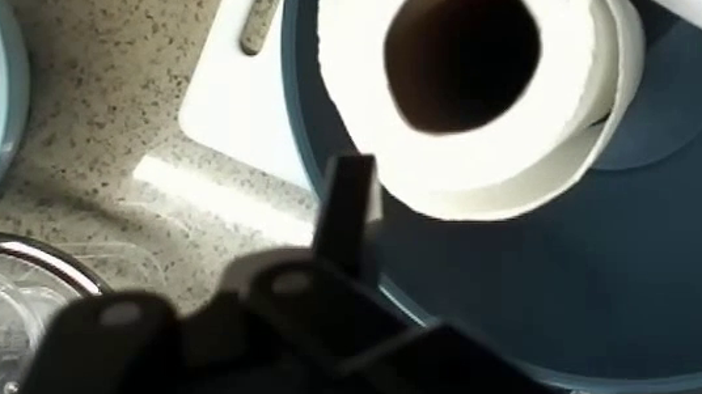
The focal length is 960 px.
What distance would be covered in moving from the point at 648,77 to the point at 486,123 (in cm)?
29.5

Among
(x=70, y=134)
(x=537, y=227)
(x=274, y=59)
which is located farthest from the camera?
(x=70, y=134)

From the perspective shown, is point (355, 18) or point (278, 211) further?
point (278, 211)

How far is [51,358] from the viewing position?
0.106 meters

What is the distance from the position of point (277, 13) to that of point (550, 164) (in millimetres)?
337

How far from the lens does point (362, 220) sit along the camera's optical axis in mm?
134

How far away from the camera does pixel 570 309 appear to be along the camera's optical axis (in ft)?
1.532

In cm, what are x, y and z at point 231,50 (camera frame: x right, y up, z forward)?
(-6.9, 8.6, 56.7)

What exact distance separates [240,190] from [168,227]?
0.050 m

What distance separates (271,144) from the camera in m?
0.569

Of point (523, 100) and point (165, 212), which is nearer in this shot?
point (523, 100)

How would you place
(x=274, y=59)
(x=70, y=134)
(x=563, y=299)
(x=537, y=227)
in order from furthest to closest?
(x=70, y=134) → (x=274, y=59) → (x=537, y=227) → (x=563, y=299)

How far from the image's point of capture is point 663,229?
1.612ft

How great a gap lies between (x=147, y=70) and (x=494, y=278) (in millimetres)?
248

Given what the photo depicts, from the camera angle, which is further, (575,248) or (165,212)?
(165,212)

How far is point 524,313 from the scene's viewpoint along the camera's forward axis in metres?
0.462

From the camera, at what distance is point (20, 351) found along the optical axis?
1.898 feet

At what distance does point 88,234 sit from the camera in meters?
0.607

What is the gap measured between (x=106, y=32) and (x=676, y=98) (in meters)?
0.334

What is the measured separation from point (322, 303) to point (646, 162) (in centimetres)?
43.4

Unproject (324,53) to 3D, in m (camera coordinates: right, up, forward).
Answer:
(-0.007, 0.039, 0.256)

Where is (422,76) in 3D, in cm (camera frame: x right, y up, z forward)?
(2.0, 3.3, 26.1)

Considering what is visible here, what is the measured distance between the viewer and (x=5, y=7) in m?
0.525
